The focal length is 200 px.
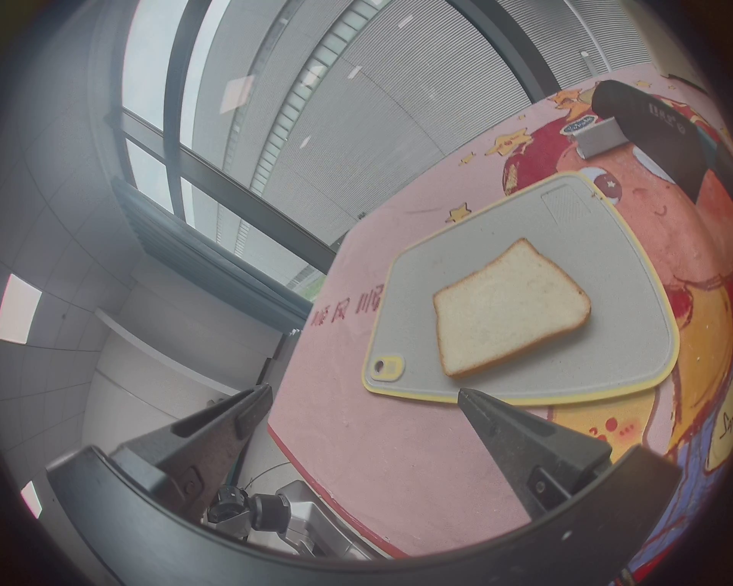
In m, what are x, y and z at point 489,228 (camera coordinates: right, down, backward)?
(0.129, -0.067, -0.178)

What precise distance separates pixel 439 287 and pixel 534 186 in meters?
0.152

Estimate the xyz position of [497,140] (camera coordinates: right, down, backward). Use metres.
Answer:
(0.226, -0.260, -0.245)

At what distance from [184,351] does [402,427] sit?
3.535m

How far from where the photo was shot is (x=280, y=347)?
3.108m

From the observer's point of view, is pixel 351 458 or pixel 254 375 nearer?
pixel 351 458

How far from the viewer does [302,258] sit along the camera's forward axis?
1.334m

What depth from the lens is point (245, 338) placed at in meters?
2.812

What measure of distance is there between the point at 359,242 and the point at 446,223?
10.28 inches

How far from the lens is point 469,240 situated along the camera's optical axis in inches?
7.62

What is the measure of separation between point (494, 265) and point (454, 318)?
55 millimetres

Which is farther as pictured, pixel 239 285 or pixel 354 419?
pixel 239 285

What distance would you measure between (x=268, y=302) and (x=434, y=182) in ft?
5.883

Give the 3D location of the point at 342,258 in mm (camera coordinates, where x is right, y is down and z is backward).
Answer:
(-56, -92, -521)

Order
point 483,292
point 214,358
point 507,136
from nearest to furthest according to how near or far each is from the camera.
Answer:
point 483,292 → point 507,136 → point 214,358

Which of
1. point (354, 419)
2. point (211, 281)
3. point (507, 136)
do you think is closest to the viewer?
point (354, 419)

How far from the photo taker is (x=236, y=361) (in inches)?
107.34

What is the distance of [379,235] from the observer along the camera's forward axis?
40.4 centimetres

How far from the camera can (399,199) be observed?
43.2cm

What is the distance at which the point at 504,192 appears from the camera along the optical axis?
0.612 ft

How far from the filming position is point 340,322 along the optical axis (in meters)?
0.330

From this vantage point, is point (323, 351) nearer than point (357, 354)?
No

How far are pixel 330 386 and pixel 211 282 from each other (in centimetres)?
234.8
